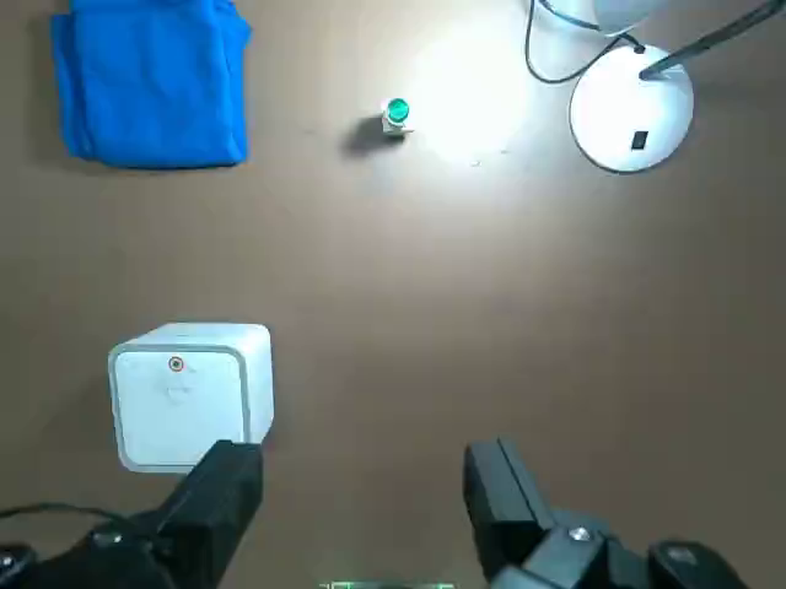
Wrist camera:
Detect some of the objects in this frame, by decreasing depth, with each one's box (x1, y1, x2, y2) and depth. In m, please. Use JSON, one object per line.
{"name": "white desk lamp", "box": [570, 0, 786, 173], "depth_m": 0.540}
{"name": "blue folded cloth", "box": [50, 0, 251, 168], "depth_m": 0.522}
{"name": "white plastic box", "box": [108, 323, 274, 472], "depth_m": 0.496}
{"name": "small green-capped bottle", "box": [382, 98, 413, 136], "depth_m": 0.484}

